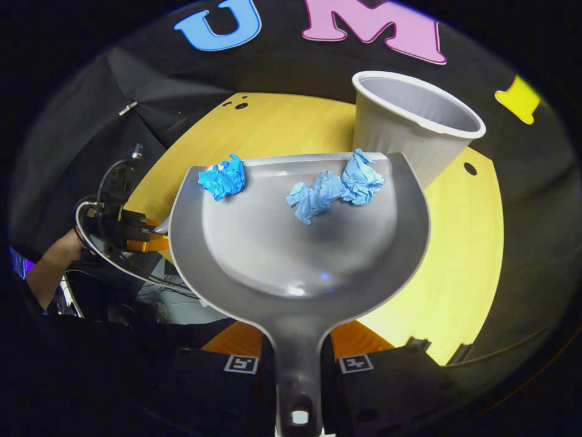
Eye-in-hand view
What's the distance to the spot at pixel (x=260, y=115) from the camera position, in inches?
Approximately 18.2 inches
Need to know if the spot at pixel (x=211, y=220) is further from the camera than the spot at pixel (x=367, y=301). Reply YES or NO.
YES
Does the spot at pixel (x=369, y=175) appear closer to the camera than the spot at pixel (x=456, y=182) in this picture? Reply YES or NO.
YES
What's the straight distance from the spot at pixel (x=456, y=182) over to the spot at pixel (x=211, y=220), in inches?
Approximately 18.1 inches
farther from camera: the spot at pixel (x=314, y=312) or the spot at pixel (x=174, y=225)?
The spot at pixel (x=174, y=225)
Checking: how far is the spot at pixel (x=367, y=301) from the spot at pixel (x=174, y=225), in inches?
Approximately 6.3 inches
